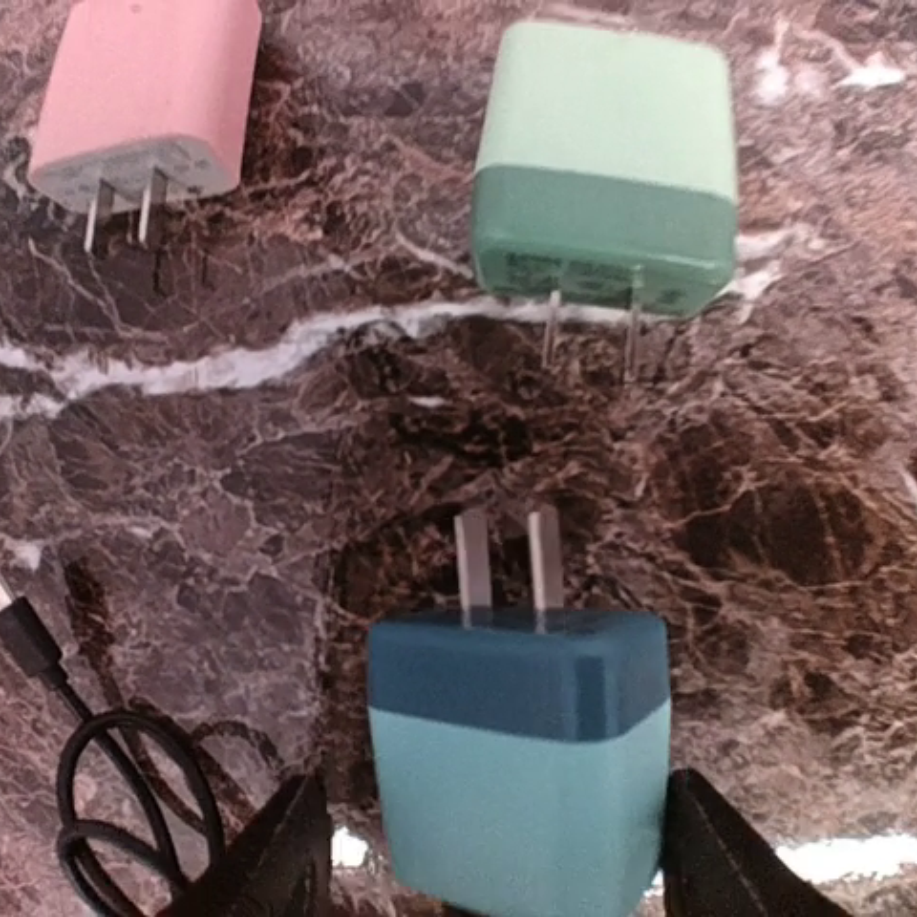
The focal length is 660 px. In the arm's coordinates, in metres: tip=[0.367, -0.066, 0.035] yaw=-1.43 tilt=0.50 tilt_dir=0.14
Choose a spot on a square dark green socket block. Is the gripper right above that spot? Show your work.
Square dark green socket block: at (606, 157)
Where the gripper would land: (501, 808)
Offset right in the picture ~ 0.018 m
Offset up in the picture ~ 0.098 m
Picture right, in the arm's axes = (cos(yaw), sin(yaw)) = (cos(-1.43), sin(-1.43)) = (0.140, -0.990)
Picture up, in the arm's axes = (-sin(yaw), cos(yaw)) = (0.990, 0.140)
Move = offset right * picture right + offset up * picture up = 0.018 * (0.140, -0.990) + 0.098 * (0.990, 0.140) = (0.100, -0.004) m
New position = tip + move = (0.367, -0.066) + (0.100, -0.004) = (0.467, -0.070) m
Length of the move = sqrt(0.100**2 + (-0.004)**2) = 0.100 m
Lined up (within 0.02 m)? 0.100 >= 0.02, so no
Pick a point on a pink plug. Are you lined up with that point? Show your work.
Pink plug: at (144, 115)
Where the gripper would land: (501, 808)
Offset right in the picture ~ -0.059 m
Offset up in the picture ~ 0.115 m
Picture right, in the arm's axes = (cos(yaw), sin(yaw)) = (cos(-1.43), sin(-1.43)) = (0.140, -0.990)
Picture up, in the arm's axes = (-sin(yaw), cos(yaw)) = (0.990, 0.140)
Move = offset right * picture right + offset up * picture up = -0.059 * (0.140, -0.990) + 0.115 * (0.990, 0.140) = (0.106, 0.075) m
New position = tip + move = (0.367, -0.066) + (0.106, 0.075) = (0.473, 0.009) m
Length of the move = sqrt(0.106**2 + 0.075**2) = 0.130 m
Lined up (within 0.02 m)? 0.130 >= 0.02, so no
